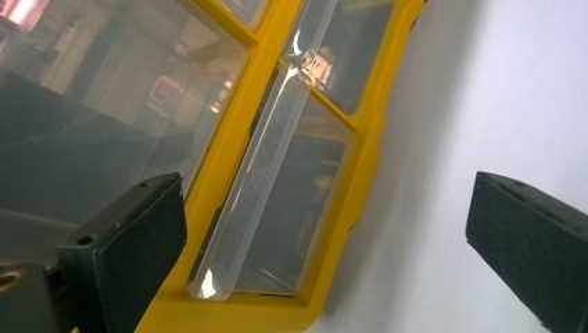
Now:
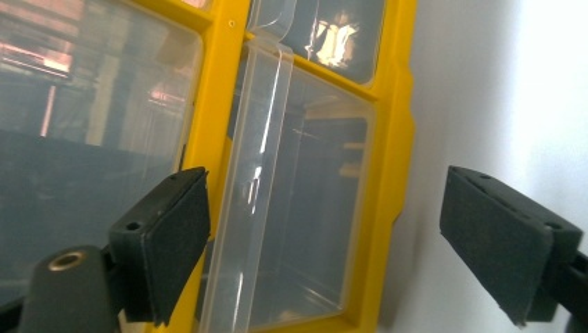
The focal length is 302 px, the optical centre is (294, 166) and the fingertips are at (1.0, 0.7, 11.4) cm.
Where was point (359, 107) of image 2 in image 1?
[341, 133]
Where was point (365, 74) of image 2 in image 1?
[350, 107]
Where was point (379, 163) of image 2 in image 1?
[348, 180]
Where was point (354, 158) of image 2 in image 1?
[328, 173]
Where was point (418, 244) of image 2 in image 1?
[365, 250]
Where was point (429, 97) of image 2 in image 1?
[394, 138]
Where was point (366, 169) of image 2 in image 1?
[337, 184]
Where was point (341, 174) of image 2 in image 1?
[315, 183]
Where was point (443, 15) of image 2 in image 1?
[415, 80]
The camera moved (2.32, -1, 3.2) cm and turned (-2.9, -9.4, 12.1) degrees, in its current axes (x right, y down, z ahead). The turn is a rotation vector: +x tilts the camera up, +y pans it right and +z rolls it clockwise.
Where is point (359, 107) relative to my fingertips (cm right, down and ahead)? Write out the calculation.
In image 1: (341, 133)
Lens distortion: small
With the camera's turn undone = (341, 133) rotated by (2.9, 9.4, -12.1) degrees = (384, 101)
Disparity in x = 384 - 359 = 25 px
Pixels from centre = 384 - 294 = 90 px
Depth = (focal length * move right - pixels from centre * move ahead) / disparity = (302 * 2.32 - 90 * 3.2) / 25 = (700.64 - 288) / 25 = 412.64 / 25 = 16.5 cm
Right of the camera = (x - centre x) * depth / focal length = (359 - 294) * 16.5 / 302 = 3.6 cm
Down from the camera = (y - centre y) * depth / focal length = (107 - 166) * 16.5 / 302 = -3.2 cm
From the fingertips = (right, down, depth) - fingertips = (3.6, -3.2, 16.5) - (1.0, 0.7, 11.4) = (2.6, -3.9, 5.1) cm
Would the fingertips close on that exact spot? no
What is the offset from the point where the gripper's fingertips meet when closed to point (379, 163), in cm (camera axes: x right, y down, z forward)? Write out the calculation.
In image 1: (348, 180)
Lens distortion: small
With the camera's turn undone = (348, 180) rotated by (2.9, 9.4, -12.1) degrees = (401, 148)
Disparity in x = 401 - 379 = 22 px
Pixels from centre = 401 - 294 = 107 px
Depth = (focal length * move right - pixels from centre * move ahead) / disparity = (302 * 2.32 - 107 * 3.2) / 22 = (700.64 - 342.4) / 22 = 358.24 / 22 = 16.3 cm
Right of the camera = (x - centre x) * depth / focal length = (379 - 294) * 16.3 / 302 = 4.6 cm
Down from the camera = (y - centre y) * depth / focal length = (163 - 166) * 16.3 / 302 = -0.2 cm
From the fingertips = (right, down, depth) - fingertips = (4.6, -0.2, 16.3) - (1.0, 0.7, 11.4) = (3.6, -0.9, 4.9) cm
Would the fingertips close on that exact spot? no
